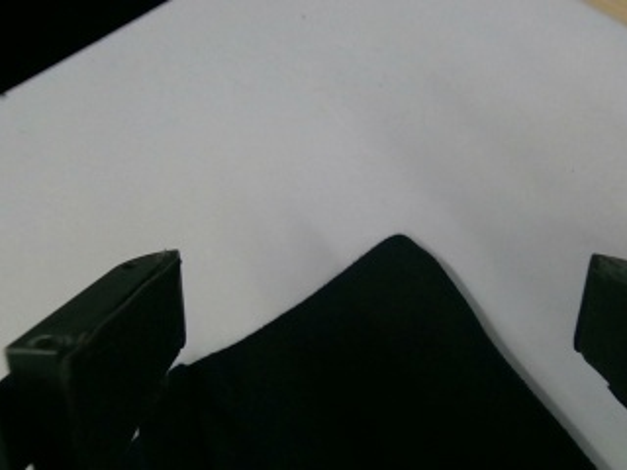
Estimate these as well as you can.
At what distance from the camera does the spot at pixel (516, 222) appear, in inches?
About 5.5 inches from the camera.
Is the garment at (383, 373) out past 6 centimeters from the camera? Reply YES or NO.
YES
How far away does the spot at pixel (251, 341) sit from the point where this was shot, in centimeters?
14.2 centimeters, roughly.
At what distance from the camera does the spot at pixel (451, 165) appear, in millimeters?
It's roughly 155 millimeters from the lens.
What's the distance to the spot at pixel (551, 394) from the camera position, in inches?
Looks like 4.5 inches.
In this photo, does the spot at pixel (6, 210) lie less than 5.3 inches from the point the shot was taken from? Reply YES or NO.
NO
